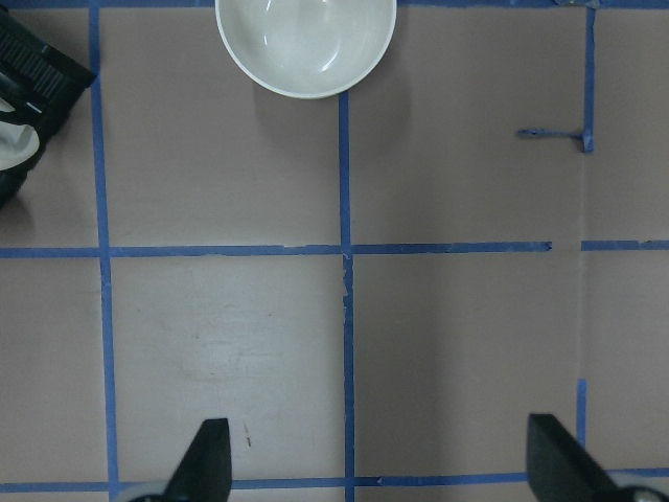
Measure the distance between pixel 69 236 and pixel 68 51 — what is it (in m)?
0.18

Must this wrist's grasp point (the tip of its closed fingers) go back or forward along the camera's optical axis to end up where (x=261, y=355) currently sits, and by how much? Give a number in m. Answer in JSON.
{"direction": "forward", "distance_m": 0.330}

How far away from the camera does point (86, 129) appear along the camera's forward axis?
0.47m

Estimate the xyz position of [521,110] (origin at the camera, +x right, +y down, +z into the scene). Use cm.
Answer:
(18.3, -14.2, 48.1)

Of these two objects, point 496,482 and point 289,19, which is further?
point 496,482

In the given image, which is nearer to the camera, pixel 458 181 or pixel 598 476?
pixel 598 476

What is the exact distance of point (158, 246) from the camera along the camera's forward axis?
0.48 metres

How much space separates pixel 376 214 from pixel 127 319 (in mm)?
271

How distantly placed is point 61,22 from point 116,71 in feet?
0.23

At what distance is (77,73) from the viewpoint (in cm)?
44.9

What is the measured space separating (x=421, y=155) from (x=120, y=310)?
0.34m

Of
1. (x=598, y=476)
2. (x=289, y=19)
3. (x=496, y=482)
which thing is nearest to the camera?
(x=598, y=476)

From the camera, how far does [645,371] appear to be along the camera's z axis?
1.648 ft

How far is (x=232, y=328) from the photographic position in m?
0.49

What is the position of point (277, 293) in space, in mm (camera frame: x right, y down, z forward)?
(-60, 41, 487)

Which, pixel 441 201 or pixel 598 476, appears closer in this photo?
pixel 598 476

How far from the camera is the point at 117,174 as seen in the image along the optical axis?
47.6 centimetres

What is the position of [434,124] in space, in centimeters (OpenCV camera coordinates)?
(9.6, -12.7, 48.0)

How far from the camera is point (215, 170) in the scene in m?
0.48

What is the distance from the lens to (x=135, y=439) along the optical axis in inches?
19.36

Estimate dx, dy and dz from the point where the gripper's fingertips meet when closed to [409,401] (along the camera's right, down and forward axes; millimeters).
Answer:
(61, 94, 337)

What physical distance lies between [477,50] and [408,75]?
7.2cm

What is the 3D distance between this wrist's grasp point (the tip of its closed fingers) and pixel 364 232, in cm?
33.5

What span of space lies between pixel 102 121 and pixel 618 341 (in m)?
0.56

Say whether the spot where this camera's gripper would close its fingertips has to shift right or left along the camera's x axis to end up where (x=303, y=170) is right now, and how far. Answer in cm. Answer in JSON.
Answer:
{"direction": "left", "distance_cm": 4.6}

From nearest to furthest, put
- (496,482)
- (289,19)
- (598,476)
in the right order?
(598,476), (289,19), (496,482)

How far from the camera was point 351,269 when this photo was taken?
488 mm
